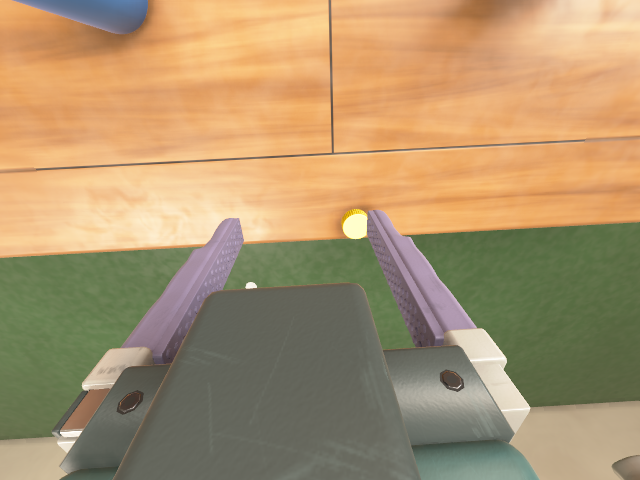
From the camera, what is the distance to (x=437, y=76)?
0.825ft

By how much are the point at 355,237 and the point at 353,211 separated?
0.105 ft

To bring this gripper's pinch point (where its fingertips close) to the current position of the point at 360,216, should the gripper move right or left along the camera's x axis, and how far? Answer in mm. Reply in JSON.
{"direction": "right", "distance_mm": 57}

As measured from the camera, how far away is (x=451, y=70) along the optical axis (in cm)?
25.0

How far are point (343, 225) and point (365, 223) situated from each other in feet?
0.086

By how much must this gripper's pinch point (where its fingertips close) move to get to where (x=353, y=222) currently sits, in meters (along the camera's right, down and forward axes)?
(0.050, -0.012, 0.138)

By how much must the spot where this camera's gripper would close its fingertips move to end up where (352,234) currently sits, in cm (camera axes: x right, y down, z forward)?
(4.9, 0.3, 14.6)

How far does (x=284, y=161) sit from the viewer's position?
0.285 m

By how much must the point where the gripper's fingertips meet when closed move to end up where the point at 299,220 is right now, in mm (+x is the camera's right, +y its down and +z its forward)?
(-15, -15, 152)

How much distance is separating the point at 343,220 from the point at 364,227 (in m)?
0.026

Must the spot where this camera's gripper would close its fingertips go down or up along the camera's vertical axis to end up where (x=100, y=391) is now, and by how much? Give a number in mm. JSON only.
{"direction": "down", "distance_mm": 47}

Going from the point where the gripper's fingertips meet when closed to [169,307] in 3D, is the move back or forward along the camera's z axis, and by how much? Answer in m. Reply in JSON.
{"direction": "back", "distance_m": 0.076}

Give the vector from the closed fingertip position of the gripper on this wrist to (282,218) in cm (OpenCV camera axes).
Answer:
(-3.6, -1.7, 15.0)

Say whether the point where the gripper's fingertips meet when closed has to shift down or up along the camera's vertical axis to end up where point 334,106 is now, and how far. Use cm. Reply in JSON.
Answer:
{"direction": "up", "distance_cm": 12.5}

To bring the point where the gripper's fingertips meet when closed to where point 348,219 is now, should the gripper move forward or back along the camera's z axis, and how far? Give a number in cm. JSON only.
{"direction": "forward", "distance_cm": 13.6}

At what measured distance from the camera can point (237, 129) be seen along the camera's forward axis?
268 mm

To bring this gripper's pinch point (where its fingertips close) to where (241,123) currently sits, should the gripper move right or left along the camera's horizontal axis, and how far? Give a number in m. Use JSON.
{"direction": "left", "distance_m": 0.071}

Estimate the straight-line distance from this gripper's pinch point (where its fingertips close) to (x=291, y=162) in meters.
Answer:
0.142

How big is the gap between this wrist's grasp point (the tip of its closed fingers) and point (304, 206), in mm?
147

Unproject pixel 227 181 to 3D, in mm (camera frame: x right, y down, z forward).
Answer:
(-105, -66, 294)
